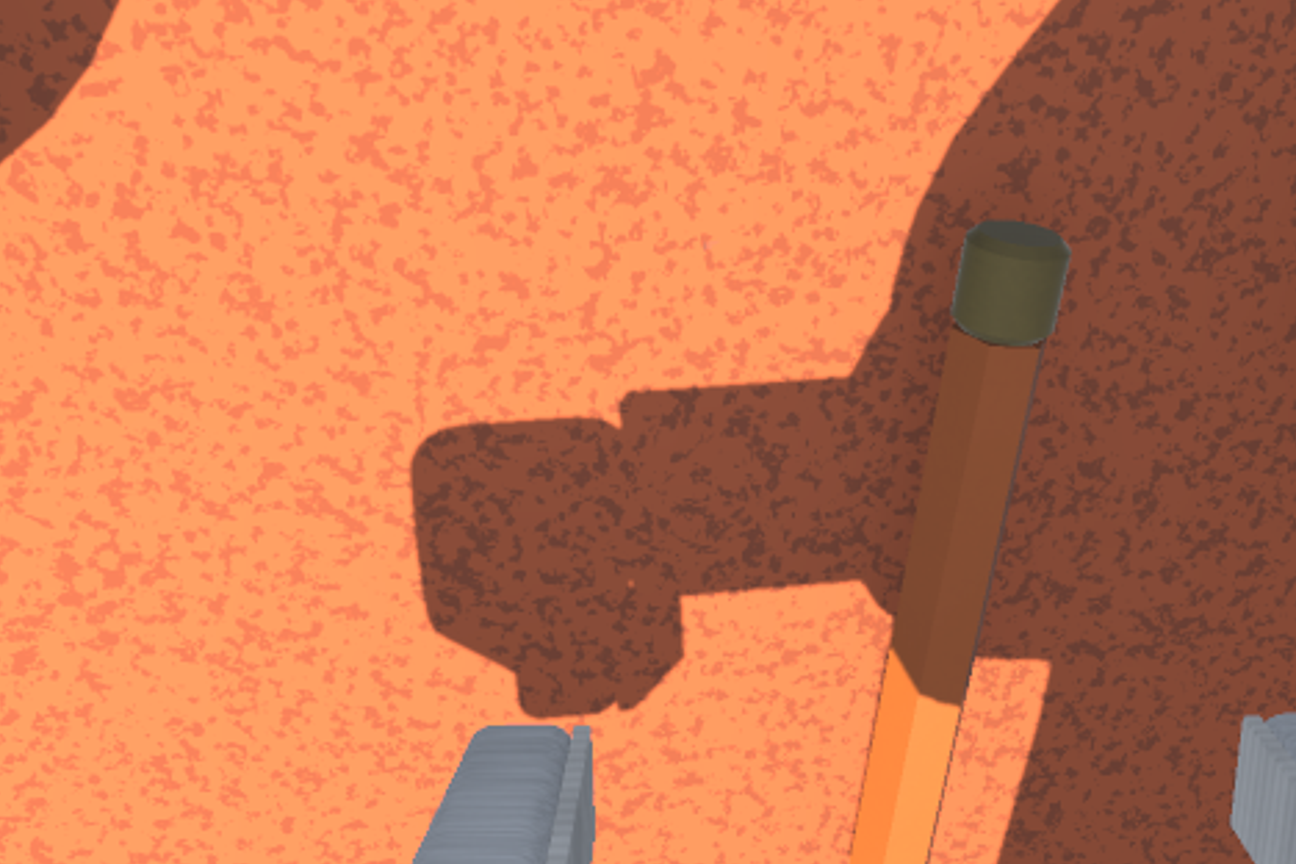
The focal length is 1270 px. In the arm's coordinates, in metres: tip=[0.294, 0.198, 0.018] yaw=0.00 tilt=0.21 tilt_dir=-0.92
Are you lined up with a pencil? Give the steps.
Pencil: pixel (951, 563)
Where the gripper would land: (866, 644)
Offset right in the picture ≈ 0.005 m
Offset up in the picture ≈ 0.016 m
Picture right, in the arm's axes = (cos(yaw), sin(yaw)) = (cos(0.00), sin(0.00)) = (1.000, 0.000)
Picture up, in the arm's axes = (-sin(yaw), cos(yaw)) = (0.000, 1.000)
Move = offset right * picture right + offset up * picture up = 0.005 * (1.000, 0.000) + 0.016 * (0.000, 1.000) = (0.005, 0.016) m
Goal = tip + move = (0.294, 0.198) + (0.005, 0.016) = (0.299, 0.214) m
Distance to move = sqrt(0.005^2 + 0.016^2) = 0.017 m
Lined up (within 0.02 m)? 0.017 < 0.02, so yes
